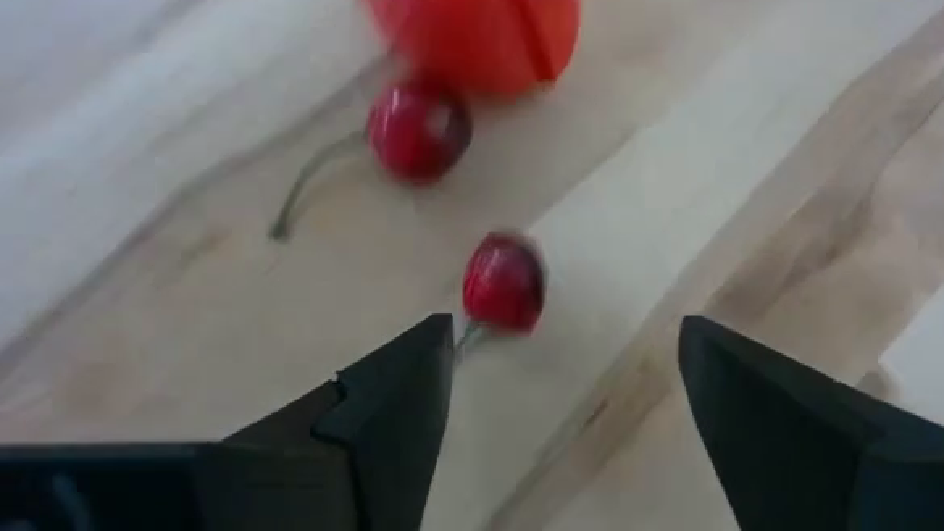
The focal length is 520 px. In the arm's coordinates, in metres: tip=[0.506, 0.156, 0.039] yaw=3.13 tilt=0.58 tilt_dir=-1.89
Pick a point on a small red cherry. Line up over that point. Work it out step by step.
Small red cherry: at (504, 280)
Where the gripper would land: (549, 339)
Gap right in the picture ≈ -0.013 m
Gap up in the picture ≈ 0.012 m
Picture right, in the arm's axes = (cos(yaw), sin(yaw)) = (cos(3.13), sin(3.13)) = (-1.000, 0.012)
Picture up, in the arm's axes = (-sin(yaw), cos(yaw)) = (-0.012, -1.000)
Move = gap right · picture right + gap up · picture up = -0.013 · (-1.000, 0.012) + 0.012 · (-0.012, -1.000) = (0.013, -0.012) m
Goal = tip + move = (0.506, 0.156) + (0.013, -0.012) = (0.519, 0.144) m
Distance to move = √(0.013² + (-0.012)²) = 0.018 m
Lined up before moving (within 0.02 m)? 0.018 < 0.02, so yes
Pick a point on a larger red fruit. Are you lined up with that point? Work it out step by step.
Larger red fruit: at (476, 8)
Where the gripper would land: (549, 339)
Gap right in the picture ≈ -0.023 m
Gap up in the picture ≈ 0.059 m
Picture right, in the arm's axes = (cos(yaw), sin(yaw)) = (cos(3.13), sin(3.13)) = (-1.000, 0.012)
Picture up, in the arm's axes = (-sin(yaw), cos(yaw)) = (-0.012, -1.000)
Move = gap right · picture right + gap up · picture up = -0.023 · (-1.000, 0.012) + 0.059 · (-0.012, -1.000) = (0.022, -0.059) m
Goal = tip + move = (0.506, 0.156) + (0.022, -0.059) = (0.528, 0.097) m
Distance to move = √(0.022² + (-0.059)²) = 0.063 m
Lined up (within 0.02 m)? 0.063 ≥ 0.02, so no
